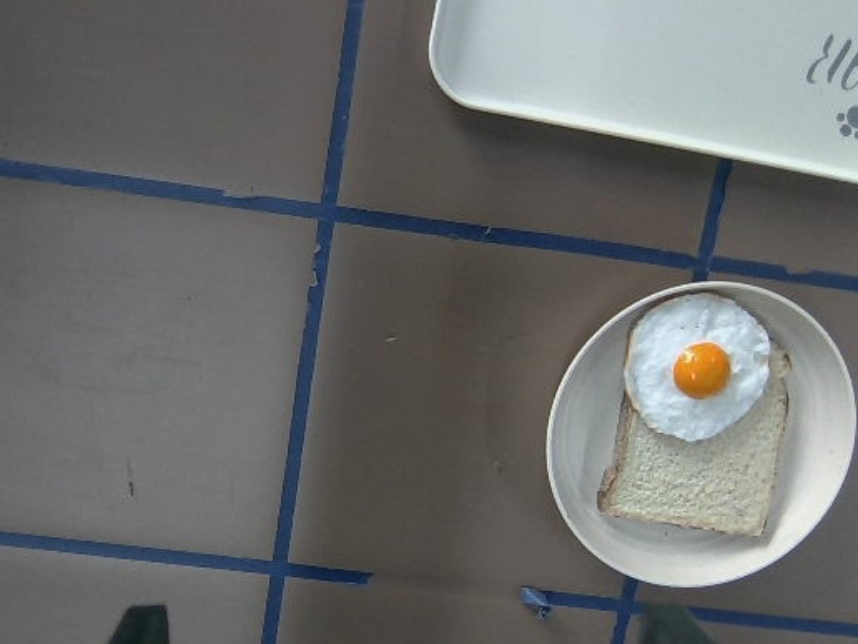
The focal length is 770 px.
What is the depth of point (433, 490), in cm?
51.2
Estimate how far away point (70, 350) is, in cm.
48.8
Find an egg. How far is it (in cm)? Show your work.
Pixel: (695, 365)
Edge pixels: (641, 417), (747, 311)
Apparent span = √((747 - 641)² + (417 - 311)²) = 150 px
Real span ≈ 9.1 cm
Depth = focal length × real span / apparent span = 770 × 9.1 / 150 = 46.7 cm
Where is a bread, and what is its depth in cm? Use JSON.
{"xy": [710, 485], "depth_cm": 49.6}
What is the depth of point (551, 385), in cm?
50.1
